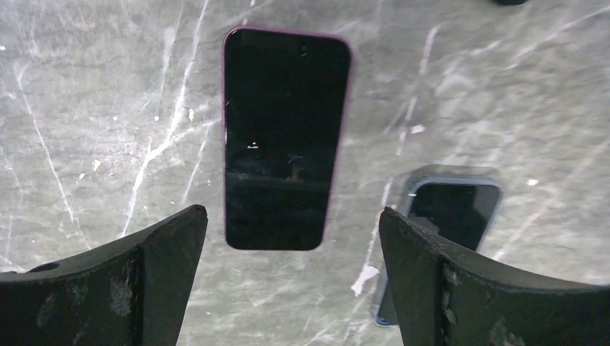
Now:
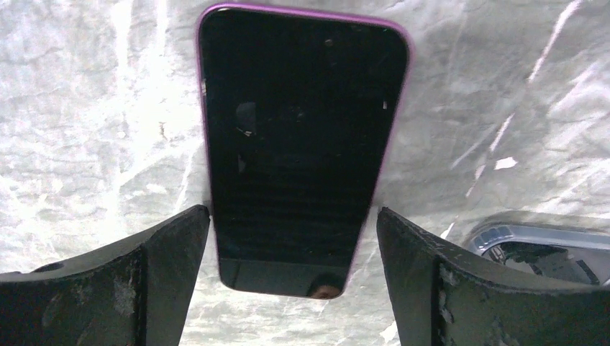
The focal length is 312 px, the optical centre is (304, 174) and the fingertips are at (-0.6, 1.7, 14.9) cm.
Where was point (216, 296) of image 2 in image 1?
[217, 263]
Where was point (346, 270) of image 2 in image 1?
[322, 226]
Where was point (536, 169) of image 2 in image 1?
[436, 132]
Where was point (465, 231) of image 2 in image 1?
[401, 183]
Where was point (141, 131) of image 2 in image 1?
[171, 115]
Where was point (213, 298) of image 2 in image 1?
[214, 265]
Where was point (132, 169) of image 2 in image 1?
[160, 146]
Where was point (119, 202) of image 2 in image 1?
[145, 176]
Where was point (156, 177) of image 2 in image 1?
[178, 152]
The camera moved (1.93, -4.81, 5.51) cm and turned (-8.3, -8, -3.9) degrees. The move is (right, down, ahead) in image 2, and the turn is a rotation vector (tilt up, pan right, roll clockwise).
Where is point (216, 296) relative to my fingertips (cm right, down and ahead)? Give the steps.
Match in image 1: (217, 263)
Lens distortion: small
Corrected for the turn = (217, 263) rotated by (8.3, 8, 3.9) degrees = (260, 210)
Parallax in y = 210 - 296 = -86 px
Pixels from centre = 210 - 174 = 36 px
Depth = (focal length * move down - pixels from centre * move ahead) / parallax = (312 * (-4.81) - 36 * 5.51) / (-86) = (-1500.72 - 198.36) / (-86) = -1699.08 / (-86) = 19.8 cm
Right of the camera = (x - centre x) * depth / focal length = (216 - 304) * 19.8 / 312 = -5.6 cm
Down from the camera = (y - centre y) * depth / focal length = (296 - 174) * 19.8 / 312 = 7.7 cm
Offset = (right, down, depth) - fingertips = (-5.6, 7.7, 19.8) - (-0.6, 1.7, 14.9) = (-5.0, 6.0, 4.9) cm
Would closing now pinch that exact spot? no
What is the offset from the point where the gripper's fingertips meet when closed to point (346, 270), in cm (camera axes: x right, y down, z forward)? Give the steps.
Match in image 1: (322, 226)
Lens distortion: small
Corrected for the turn = (322, 226) rotated by (8.3, 8, 3.9) degrees = (364, 183)
Parallax in y = 183 - 270 = -87 px
Pixels from centre = 183 - 174 = 9 px
Depth = (focal length * move down - pixels from centre * move ahead) / parallax = (312 * (-4.81) - 9 * 5.51) / (-87) = (-1500.72 - 49.59) / (-87) = -1550.31 / (-87) = 17.8 cm
Right of the camera = (x - centre x) * depth / focal length = (346 - 304) * 17.8 / 312 = 2.4 cm
Down from the camera = (y - centre y) * depth / focal length = (270 - 174) * 17.8 / 312 = 5.5 cm
Offset = (right, down, depth) - fingertips = (2.4, 5.5, 17.8) - (-0.6, 1.7, 14.9) = (3.0, 3.8, 2.9) cm
Would closing now pinch that exact spot? no
